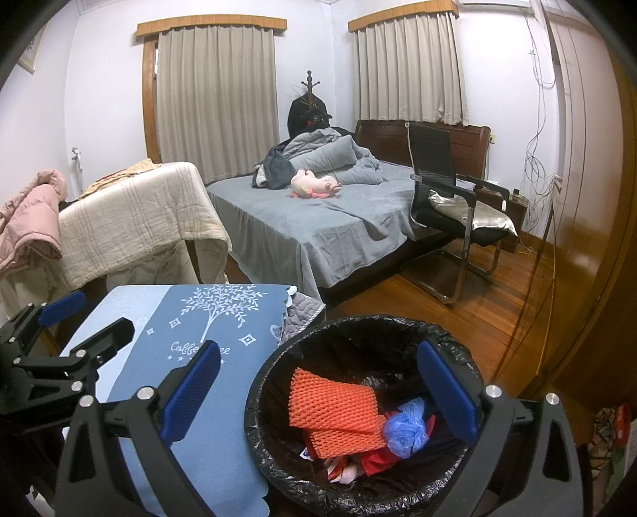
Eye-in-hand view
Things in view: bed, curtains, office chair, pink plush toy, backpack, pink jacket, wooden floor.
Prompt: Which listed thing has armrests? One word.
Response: Chair

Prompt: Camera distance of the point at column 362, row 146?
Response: 298.4 centimetres

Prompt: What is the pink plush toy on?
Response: The bed

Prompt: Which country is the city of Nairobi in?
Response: Nairobi is in Kenya.

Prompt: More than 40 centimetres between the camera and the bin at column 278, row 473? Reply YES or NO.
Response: NO

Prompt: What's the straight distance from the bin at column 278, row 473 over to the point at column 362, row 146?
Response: 344.3 centimetres

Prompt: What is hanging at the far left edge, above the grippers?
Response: A pink padded jacket

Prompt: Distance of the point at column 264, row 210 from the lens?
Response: 125.3 centimetres

